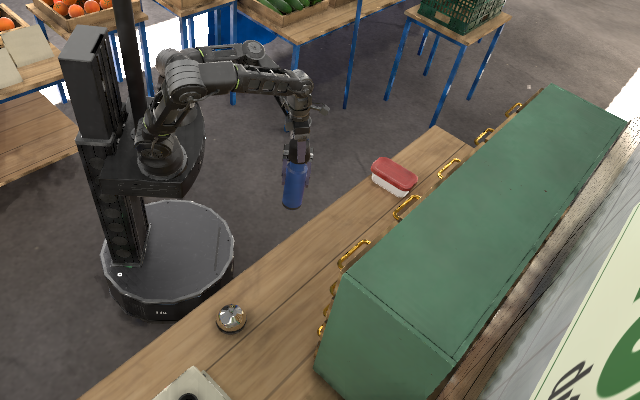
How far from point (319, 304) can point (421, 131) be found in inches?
92.39

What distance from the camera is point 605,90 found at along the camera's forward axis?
426.1 cm

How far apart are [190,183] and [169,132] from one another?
0.31m

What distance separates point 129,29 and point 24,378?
1507 mm

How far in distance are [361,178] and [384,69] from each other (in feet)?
4.51

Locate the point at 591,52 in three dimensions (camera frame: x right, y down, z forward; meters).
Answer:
(2.756, -1.497, 4.751)

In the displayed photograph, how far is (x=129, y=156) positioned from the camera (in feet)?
5.21

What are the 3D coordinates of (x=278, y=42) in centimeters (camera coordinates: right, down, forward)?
(-35.5, -134.7, 400.3)

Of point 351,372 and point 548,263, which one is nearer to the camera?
point 351,372

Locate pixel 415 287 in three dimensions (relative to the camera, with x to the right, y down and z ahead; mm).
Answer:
(188, 172, 919)

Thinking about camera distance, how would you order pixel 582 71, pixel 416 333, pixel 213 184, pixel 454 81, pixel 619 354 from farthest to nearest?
pixel 582 71 → pixel 454 81 → pixel 213 184 → pixel 416 333 → pixel 619 354

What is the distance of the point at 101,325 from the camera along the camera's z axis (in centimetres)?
212.1

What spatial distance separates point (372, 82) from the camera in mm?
3794

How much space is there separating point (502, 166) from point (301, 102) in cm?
59.0

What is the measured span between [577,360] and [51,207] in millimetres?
2682

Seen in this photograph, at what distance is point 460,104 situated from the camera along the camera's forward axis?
376.3cm

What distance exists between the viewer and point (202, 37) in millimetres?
3882

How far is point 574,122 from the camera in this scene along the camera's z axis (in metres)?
1.40

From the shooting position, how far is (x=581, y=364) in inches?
16.12

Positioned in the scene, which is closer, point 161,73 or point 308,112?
point 308,112

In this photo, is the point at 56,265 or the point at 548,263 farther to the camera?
the point at 56,265

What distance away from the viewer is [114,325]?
2.13 meters

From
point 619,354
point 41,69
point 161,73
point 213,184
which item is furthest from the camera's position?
point 213,184
